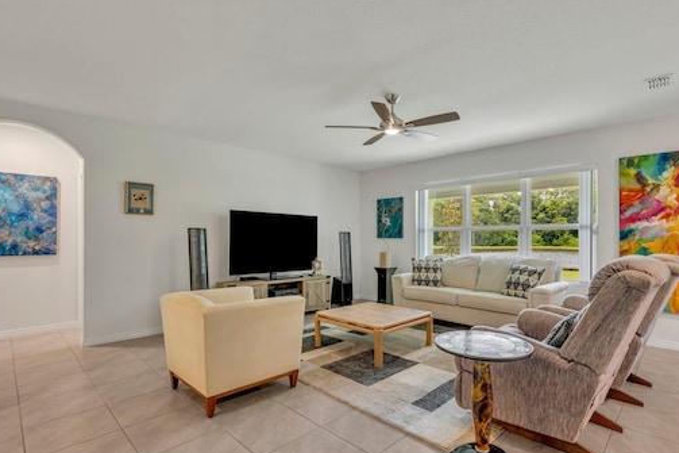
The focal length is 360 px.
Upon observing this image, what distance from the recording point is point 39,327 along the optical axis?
473 cm

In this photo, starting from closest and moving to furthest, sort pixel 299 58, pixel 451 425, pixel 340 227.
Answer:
pixel 451 425 < pixel 299 58 < pixel 340 227

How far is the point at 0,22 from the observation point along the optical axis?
96.7 inches

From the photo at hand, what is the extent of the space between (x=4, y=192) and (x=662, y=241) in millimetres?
7772

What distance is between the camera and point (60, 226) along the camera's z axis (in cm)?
497

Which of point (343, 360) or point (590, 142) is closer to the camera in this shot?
point (343, 360)

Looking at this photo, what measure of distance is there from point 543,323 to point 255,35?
2827mm

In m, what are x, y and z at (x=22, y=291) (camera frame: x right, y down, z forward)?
(-3.99, 0.83, 4.64)

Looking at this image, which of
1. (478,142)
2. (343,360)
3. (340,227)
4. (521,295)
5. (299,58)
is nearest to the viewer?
(299,58)

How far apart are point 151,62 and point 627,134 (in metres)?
5.09

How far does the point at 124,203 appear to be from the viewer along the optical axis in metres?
4.47

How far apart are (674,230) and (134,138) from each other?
6.37 m

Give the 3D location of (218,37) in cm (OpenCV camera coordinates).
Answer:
(-84, -131, 258)

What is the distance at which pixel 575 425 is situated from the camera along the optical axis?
186 centimetres

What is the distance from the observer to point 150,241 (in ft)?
15.3

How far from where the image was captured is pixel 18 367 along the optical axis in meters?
3.49

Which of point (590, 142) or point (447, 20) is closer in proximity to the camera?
point (447, 20)

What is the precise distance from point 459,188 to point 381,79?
337cm

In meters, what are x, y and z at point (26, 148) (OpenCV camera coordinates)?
(-3.96, -0.98, 4.74)

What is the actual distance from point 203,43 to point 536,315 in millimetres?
3100

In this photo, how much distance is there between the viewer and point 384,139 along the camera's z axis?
4.99 m

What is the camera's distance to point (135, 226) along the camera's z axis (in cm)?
456

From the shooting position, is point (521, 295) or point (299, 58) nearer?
point (299, 58)
